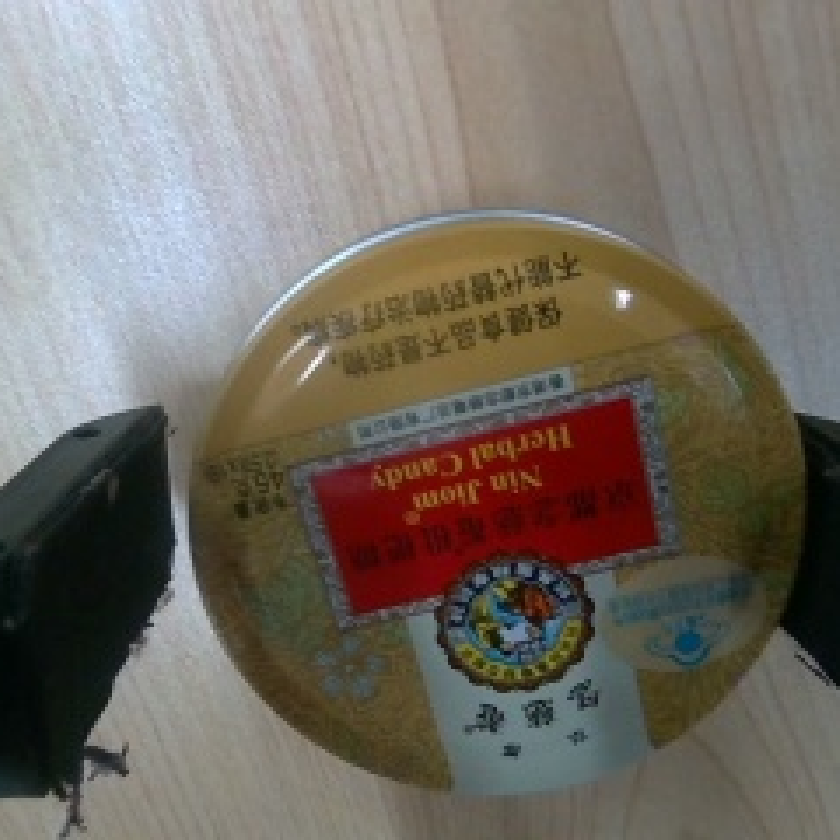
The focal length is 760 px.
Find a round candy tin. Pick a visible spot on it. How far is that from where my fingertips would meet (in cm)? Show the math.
Where the fingertips would meet: at (447, 463), depth ≈ 11.2 cm
Round candy tin: at (498, 484), depth ≈ 8.6 cm
Forward = object depth - fingertip depth = 8.6 - 11.2 = -2.6 cm
Right of the fingertips ≈ 0.4 cm
Down from the fingertips ≈ 0.1 cm
Distance = √(forward² + right² + down²) = √((-2.6)² + 0.4² + 0.1²) = 2.6 cm
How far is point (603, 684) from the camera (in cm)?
9.2
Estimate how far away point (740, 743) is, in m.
0.12
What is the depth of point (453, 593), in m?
0.09
